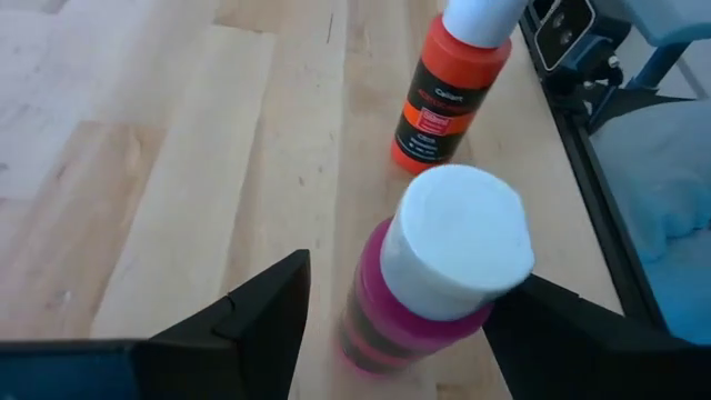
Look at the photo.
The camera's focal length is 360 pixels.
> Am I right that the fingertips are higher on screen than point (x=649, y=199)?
No.
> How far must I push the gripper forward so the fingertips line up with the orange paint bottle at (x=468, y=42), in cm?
The orange paint bottle at (x=468, y=42) is 4.6 centimetres ahead.
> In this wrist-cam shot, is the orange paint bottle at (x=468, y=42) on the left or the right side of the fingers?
From what I can see, right.
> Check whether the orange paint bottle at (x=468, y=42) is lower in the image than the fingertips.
No.
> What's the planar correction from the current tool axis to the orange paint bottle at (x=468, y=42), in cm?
The sideways and vertical offset from the gripper's axis to the orange paint bottle at (x=468, y=42) is 3.0 centimetres right and 6.6 centimetres up.
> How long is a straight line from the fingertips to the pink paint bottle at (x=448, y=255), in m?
Roughly 0.040 metres.
